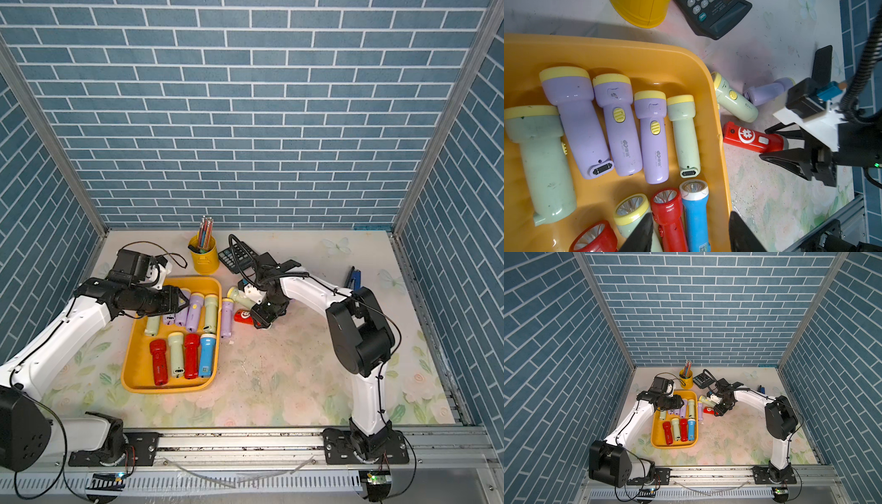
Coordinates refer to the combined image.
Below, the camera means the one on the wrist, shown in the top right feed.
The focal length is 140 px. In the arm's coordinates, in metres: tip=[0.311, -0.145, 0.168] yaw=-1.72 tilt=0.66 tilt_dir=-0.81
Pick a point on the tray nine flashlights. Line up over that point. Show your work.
Tray nine flashlights: pixel (587, 189)
Going straight down, the gripper lands at: (655, 174)
Error right in the image ≈ -0.082 m
Error up in the image ≈ -0.018 m
Image right, in the arm's axes = (cos(yaw), sin(yaw)) = (cos(-1.72), sin(-1.72)) = (-0.149, -0.989)
Image up, in the arm's axes = (-sin(yaw), cos(yaw)) = (0.989, -0.149)
Move = error right × image right + error up × image up = -0.082 × (-0.149, -0.989) + (-0.018) × (0.989, -0.149) = (-0.006, 0.084) m
New position = tip + move = (0.311, -0.145) + (-0.006, 0.084) = (0.305, -0.061) m
Length of the move = √((-0.006)² + 0.084²) = 0.084 m
Lined up to begin with (within 0.02 m)? 0.084 ≥ 0.02, so no
